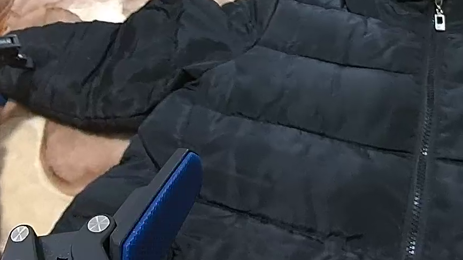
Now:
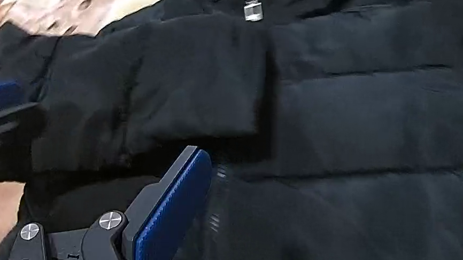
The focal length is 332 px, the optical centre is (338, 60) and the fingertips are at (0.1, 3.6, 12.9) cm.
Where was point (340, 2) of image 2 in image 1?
out of view
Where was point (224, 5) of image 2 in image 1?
[411, 7]
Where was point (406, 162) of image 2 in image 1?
out of view
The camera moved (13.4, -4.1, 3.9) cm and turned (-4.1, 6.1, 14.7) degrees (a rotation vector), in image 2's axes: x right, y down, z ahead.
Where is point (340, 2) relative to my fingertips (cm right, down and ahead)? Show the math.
In image 1: out of view, so can't triangulate
Depth ≈ 29.9 cm
Right of the camera = (x - centre x) · depth / focal length = (340 - 338) · 29.9 / 332 = 0.2 cm
Down from the camera = (y - centre y) · depth / focal length = (2 - 60) · 29.9 / 332 = -5.2 cm
From the fingertips = (right, down, depth) - fingertips = (0.2, -5.2, 29.9) - (0.1, 3.6, 12.9) = (0.1, -8.8, 17.0) cm
Would closing now pinch that exact spot? no
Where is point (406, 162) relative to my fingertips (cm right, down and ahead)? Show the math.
In image 1: out of view, so can't triangulate
Depth ≈ 19.3 cm
Right of the camera ≈ 4.1 cm
Down from the camera ≈ 6.3 cm
From the fingertips = (right, down, depth) - fingertips = (4.1, 6.3, 19.3) - (0.1, 3.6, 12.9) = (4.0, 2.7, 6.4) cm
Would closing now pinch that exact spot? no
